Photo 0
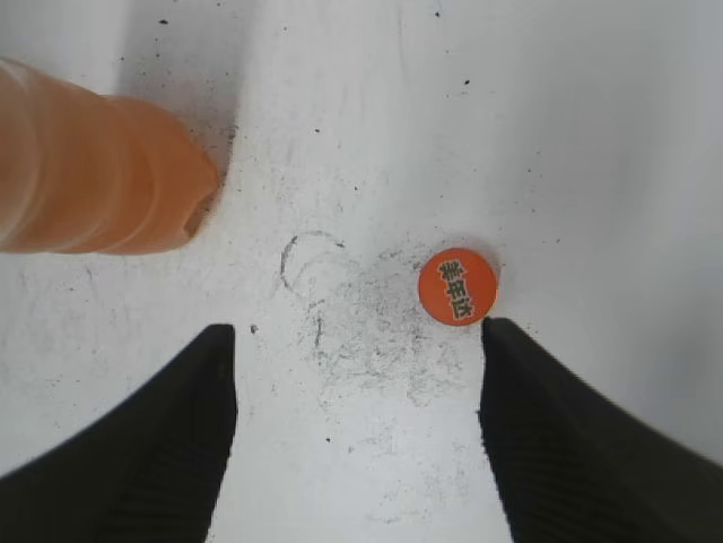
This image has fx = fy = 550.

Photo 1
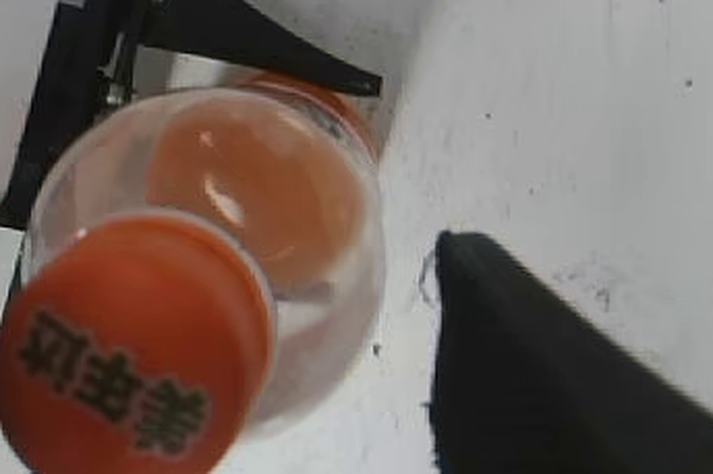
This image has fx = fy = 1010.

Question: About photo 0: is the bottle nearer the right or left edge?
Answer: Left.

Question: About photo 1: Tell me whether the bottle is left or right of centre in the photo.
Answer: Left.

